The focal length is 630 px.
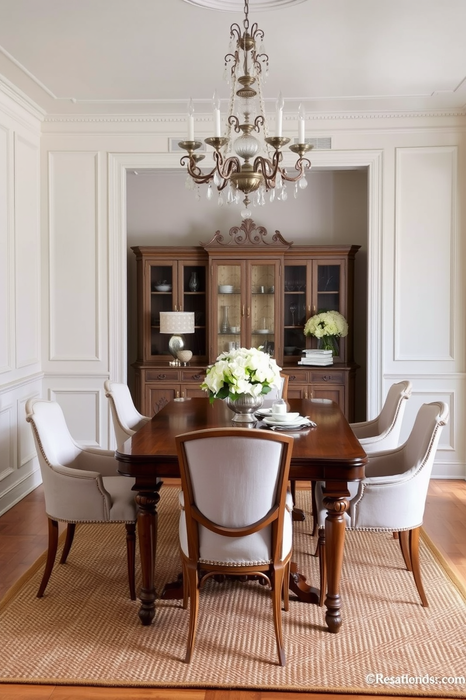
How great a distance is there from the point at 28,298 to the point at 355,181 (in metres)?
3.17

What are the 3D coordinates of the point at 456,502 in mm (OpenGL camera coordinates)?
(1598, -1085, -4465)

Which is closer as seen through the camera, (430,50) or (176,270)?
(430,50)

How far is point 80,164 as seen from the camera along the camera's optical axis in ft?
16.9

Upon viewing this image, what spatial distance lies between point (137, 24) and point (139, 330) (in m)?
2.78

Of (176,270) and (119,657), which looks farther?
(176,270)

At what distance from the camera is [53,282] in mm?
5176

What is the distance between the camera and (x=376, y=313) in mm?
5141

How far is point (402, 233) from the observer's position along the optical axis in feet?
16.6

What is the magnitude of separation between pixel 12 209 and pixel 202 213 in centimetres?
204

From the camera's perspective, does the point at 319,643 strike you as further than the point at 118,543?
No

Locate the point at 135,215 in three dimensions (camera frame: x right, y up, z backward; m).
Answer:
(-0.96, 1.31, -6.11)

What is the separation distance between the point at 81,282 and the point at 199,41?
7.41 feet

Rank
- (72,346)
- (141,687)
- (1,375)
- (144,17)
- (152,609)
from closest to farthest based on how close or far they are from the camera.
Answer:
(141,687), (152,609), (144,17), (1,375), (72,346)

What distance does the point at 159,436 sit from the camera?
293 cm

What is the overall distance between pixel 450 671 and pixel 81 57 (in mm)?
3793

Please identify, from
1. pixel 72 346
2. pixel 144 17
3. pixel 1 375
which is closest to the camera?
pixel 144 17

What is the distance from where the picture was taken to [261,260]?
5457 mm

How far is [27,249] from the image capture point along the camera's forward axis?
4844mm

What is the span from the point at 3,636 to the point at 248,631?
102 centimetres

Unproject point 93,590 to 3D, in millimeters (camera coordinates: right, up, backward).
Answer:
(-681, -1172, -3057)

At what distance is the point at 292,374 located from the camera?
5.35 m

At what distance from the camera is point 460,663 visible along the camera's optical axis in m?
2.41
